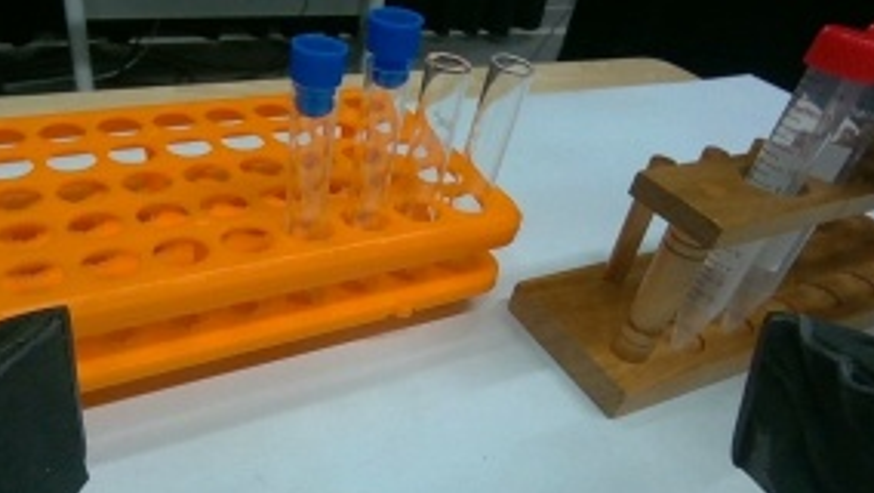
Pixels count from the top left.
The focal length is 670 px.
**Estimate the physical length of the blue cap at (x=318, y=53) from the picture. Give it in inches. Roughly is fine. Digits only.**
1

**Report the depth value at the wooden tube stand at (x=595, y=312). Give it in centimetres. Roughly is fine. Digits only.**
27

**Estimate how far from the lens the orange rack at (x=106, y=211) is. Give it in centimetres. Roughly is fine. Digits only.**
23

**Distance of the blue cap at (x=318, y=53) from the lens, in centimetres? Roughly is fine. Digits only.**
19

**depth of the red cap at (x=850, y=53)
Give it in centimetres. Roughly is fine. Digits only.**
19

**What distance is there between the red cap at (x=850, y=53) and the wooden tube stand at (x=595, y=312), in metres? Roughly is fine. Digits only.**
0.12

